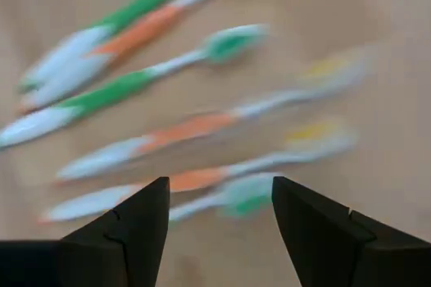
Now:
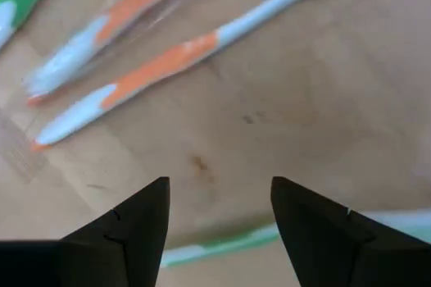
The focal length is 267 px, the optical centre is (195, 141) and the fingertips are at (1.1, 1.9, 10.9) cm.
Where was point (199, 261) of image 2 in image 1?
out of view
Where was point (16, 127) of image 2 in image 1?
[30, 198]
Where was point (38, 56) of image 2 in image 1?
[75, 149]
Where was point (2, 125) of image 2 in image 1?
[19, 191]
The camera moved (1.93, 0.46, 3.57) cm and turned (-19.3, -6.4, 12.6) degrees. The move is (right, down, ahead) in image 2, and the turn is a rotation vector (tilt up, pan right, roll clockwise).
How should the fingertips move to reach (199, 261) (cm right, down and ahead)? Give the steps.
In image 1: out of view, so can't triangulate
Depth by eye ≈ 14.7 cm
Right of the camera = (x - centre x) × depth / focal length = (199 - 195) × 14.7 / 267 = 0.2 cm
Down from the camera = (y - centre y) × depth / focal length = (261 - 141) × 14.7 / 267 = 6.6 cm
From the fingertips = (right, down, depth) - fingertips = (0.2, 6.6, 14.7) - (1.1, 1.9, 10.9) = (-0.9, 4.7, 3.8) cm
Would the fingertips close on that exact spot? no
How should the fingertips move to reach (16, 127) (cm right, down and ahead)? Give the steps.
In image 1: (30, 198)
Lens distortion: small
Corrected for the turn = (30, 198) rotated by (19.3, 6.4, -12.6) degrees = (78, 136)
Shift in x = 78 - 16 = 62 px
Pixels from centre = 78 - 195 = -117 px
Depth = (focal length × move right - pixels from centre × move ahead) / shift = (267 × 1.93 - (-117) × 3.57) / 62 = (515.31 - (-417.69)) / 62 = 933 / 62 = 15.0 cm
Right of the camera = (x - centre x) × depth / focal length = (16 - 195) × 15.0 / 267 = -10.1 cm
Down from the camera = (y - centre y) × depth / focal length = (127 - 141) × 15.0 / 267 = -0.8 cm
From the fingertips = (right, down, depth) - fingertips = (-10.1, -0.8, 15.0) - (1.1, 1.9, 10.9) = (-11.2, -2.7, 4.1) cm
Would the fingertips close on that exact spot? no
